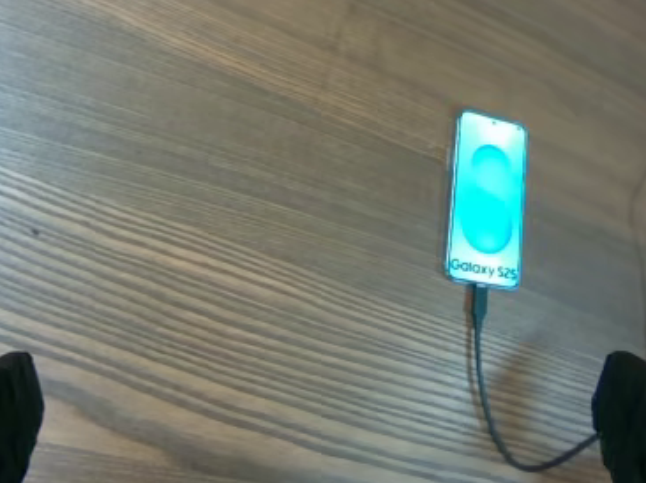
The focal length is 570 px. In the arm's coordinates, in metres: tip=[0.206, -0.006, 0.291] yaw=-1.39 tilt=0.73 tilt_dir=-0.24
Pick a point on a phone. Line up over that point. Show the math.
Phone: pixel (491, 138)
Going straight down, the gripper lands at: (159, 316)
Gap right in the image ≈ 0.266 m
Gap up in the image ≈ 0.150 m
Image right, in the arm's axes = (cos(yaw), sin(yaw)) = (cos(-1.39), sin(-1.39)) = (0.180, -0.984)
Image up, in the arm's axes = (-sin(yaw), cos(yaw)) = (0.984, 0.180)
Move = gap right × image right + gap up × image up = 0.266 × (0.180, -0.984) + 0.150 × (0.984, 0.180) = (0.195, -0.235) m
Goal = tip + move = (0.206, -0.006) + (0.195, -0.235) = (0.401, -0.241) m
Distance to move = √(0.195² + (-0.235)²) = 0.305 m
Lined up before the move (within 0.02 m)? 0.305 ≥ 0.02, so no
